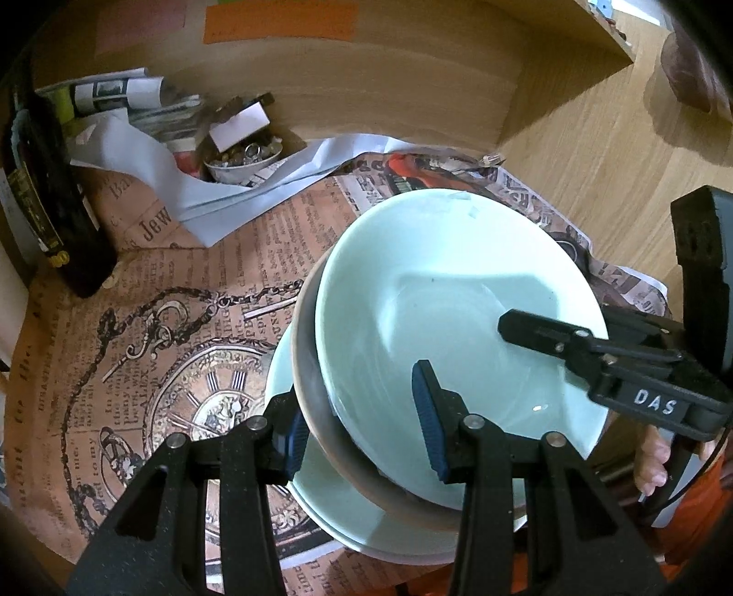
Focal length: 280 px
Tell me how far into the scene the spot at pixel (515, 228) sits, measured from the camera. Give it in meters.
Looks like 0.14 m.
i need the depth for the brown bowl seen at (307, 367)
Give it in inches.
Maybe 4 in.
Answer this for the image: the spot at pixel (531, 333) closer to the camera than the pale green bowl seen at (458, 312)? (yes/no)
yes
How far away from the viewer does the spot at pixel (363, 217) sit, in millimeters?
Roughly 116 mm.
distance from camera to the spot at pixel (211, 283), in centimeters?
That's 21 cm.
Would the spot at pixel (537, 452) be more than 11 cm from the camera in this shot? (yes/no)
no
